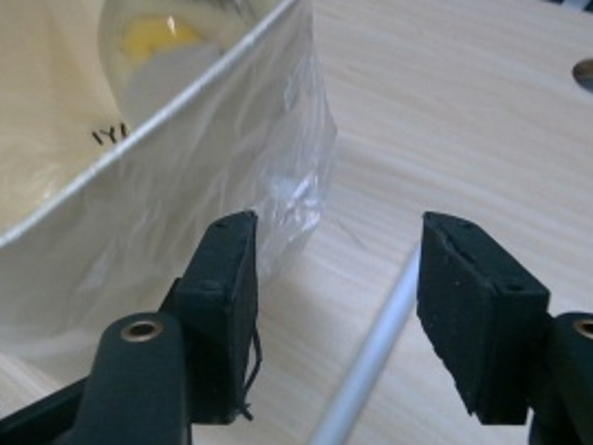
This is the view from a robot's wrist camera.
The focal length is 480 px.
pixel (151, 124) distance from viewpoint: 5 inches
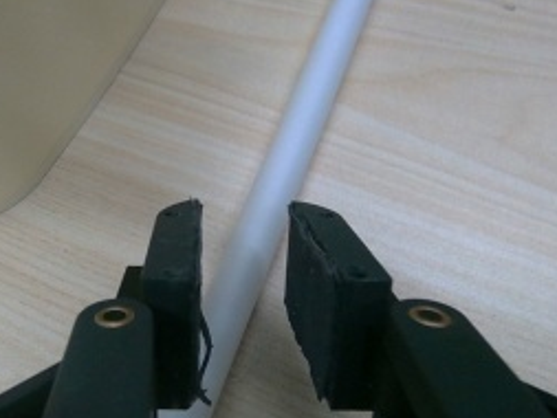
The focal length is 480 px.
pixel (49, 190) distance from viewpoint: 5 inches
